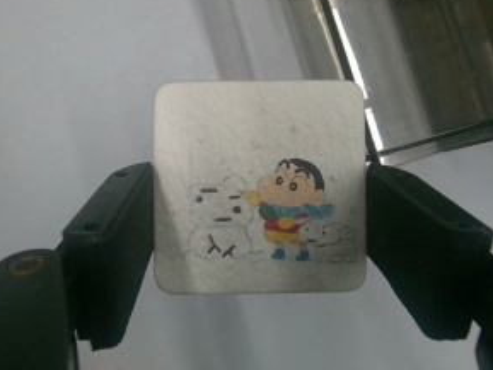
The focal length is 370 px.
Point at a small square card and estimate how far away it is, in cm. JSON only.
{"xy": [261, 142], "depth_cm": 8.5}
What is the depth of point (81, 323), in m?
0.066
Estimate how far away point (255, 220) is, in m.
0.085
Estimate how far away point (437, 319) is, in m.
0.067
